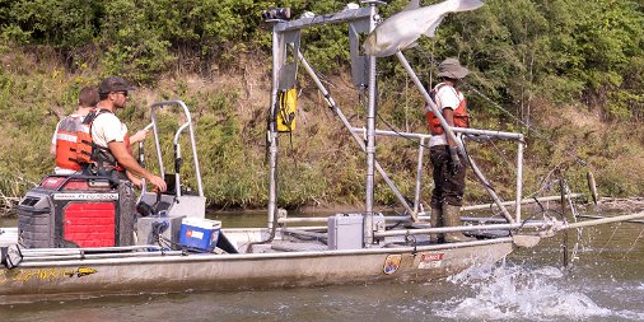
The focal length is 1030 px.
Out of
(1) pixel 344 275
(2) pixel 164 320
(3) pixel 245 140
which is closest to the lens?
(2) pixel 164 320

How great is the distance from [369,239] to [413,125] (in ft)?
38.8

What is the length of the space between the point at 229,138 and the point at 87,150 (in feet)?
35.0

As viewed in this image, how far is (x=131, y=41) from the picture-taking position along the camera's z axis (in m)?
22.5

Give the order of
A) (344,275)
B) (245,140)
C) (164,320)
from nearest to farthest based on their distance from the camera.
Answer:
1. (164,320)
2. (344,275)
3. (245,140)

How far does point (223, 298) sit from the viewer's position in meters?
9.93

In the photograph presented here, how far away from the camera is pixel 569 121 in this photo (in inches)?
977

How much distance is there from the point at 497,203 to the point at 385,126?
11.0 meters

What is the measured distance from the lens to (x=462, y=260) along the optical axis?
1133 cm

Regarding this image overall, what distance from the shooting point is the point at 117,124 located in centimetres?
970

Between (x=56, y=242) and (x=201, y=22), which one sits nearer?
(x=56, y=242)

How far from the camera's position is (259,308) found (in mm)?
9550

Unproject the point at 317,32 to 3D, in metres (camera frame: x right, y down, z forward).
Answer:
(-0.10, -3.04, 24.18)

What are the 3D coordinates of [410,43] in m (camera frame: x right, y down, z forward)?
(0.89, -1.18, 10.29)

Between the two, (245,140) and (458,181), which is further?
(245,140)

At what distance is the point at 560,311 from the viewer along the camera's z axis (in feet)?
31.5

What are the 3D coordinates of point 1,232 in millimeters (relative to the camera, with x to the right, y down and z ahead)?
(-3206, 711, 10428)

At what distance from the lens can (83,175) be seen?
9546mm

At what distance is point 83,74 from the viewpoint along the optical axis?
72.1 ft

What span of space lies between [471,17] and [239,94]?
228 inches

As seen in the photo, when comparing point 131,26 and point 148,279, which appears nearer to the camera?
point 148,279

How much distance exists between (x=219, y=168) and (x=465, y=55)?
23.5 ft

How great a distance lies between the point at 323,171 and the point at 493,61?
5.89m
